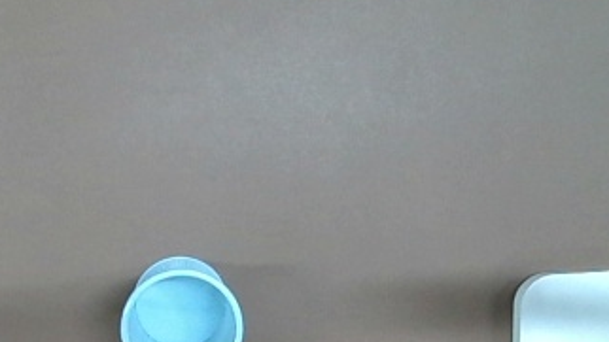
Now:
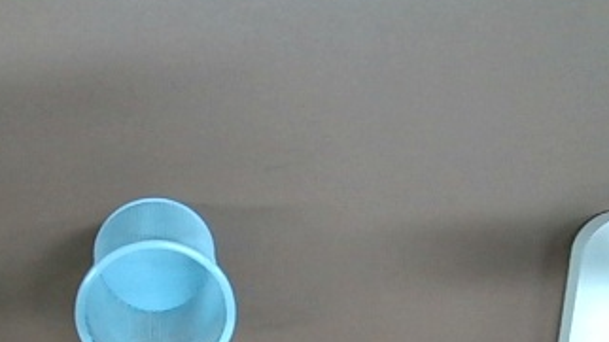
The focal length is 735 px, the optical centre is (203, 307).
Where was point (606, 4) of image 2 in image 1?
[517, 116]
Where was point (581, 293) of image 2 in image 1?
[524, 337]
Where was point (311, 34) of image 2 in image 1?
[299, 136]
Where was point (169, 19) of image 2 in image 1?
[195, 124]
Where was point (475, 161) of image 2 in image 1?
[430, 231]
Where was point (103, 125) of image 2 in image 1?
[144, 200]
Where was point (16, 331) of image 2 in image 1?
out of view
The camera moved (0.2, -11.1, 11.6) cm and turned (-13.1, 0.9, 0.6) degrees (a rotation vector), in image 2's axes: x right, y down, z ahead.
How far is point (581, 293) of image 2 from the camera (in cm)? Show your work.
Same point in image 1: (524, 337)
Lens distortion: small
Corrected for the turn = (524, 337) rotated by (13.1, -0.9, -0.6) degrees = (515, 164)
Disparity in y = 164 − 293 = -129 px
Pixels from centre = 164 − 307 = -143 px
Depth = (focal length × move down − pixels from centre × move ahead) ÷ disparity = (735 × (-11.1) − (-143) × 11.6) ÷ (-129) = (-8158.5 − (-1658.8)) ÷ (-129) = -6499.7 ÷ (-129) = 50.4 cm
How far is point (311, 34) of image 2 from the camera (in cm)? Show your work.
Same point in image 1: (299, 136)
Lens distortion: small
Corrected for the turn = (299, 136) rotated by (13.1, -0.9, -0.6) degrees = (292, -55)
Disparity in y = -55 − 34 = -89 px
Pixels from centre = -55 − 307 = -362 px
Depth = (focal length × move down − pixels from centre × move ahead) ÷ disparity = (735 × (-11.1) − (-362) × 11.6) ÷ (-89) = (-8158.5 − (-4199.2)) ÷ (-89) = -3959.3 ÷ (-89) = 44.5 cm
